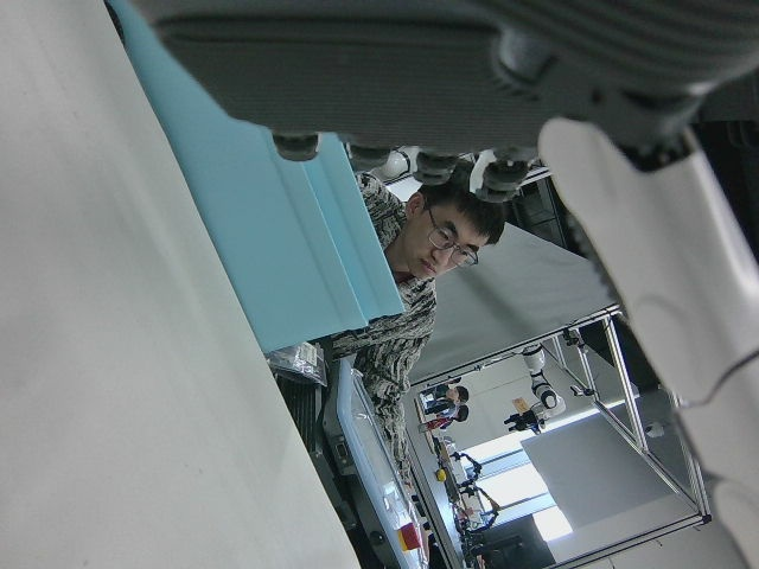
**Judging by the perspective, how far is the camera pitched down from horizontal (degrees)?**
3°

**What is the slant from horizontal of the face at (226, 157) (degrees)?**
88°

